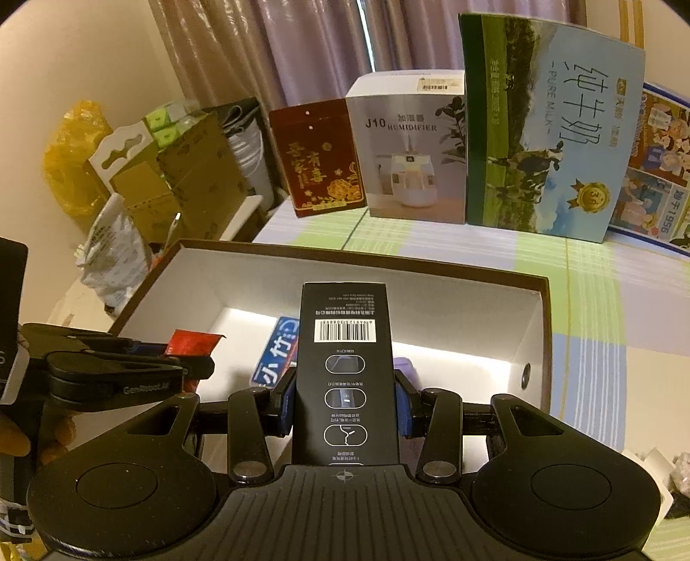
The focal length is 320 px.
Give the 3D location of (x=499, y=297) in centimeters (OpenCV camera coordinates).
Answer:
(11.2, -0.1, 21.4)

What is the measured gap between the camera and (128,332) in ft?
0.86

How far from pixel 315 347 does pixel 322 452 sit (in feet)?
0.14

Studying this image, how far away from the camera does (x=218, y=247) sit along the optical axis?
0.29 meters

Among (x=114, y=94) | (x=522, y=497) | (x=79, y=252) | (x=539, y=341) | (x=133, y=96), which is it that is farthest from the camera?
(x=133, y=96)

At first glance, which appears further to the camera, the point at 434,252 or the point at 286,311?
the point at 434,252

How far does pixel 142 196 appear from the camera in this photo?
858 mm

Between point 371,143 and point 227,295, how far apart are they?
0.25 m

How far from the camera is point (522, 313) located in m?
0.21

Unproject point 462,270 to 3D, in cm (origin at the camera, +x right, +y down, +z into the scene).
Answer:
(8.2, -2.0, 21.2)

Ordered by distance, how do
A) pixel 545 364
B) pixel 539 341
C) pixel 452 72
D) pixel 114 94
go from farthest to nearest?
1. pixel 114 94
2. pixel 452 72
3. pixel 539 341
4. pixel 545 364

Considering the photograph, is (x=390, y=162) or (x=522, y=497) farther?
(x=390, y=162)

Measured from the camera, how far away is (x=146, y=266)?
902 mm

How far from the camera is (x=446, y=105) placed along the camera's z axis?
0.29 m

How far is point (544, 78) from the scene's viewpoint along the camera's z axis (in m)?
0.21

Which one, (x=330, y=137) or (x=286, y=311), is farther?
(x=330, y=137)

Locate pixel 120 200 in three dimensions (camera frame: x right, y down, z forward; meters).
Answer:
(-0.675, -0.298, 0.773)

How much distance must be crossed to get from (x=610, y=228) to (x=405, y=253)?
1.051 feet

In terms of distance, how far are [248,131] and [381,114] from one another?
109.0cm

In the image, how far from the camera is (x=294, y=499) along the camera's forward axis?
49mm

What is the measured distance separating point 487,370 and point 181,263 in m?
0.33

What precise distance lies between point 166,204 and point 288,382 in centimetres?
99.9

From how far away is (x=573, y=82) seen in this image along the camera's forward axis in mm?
203
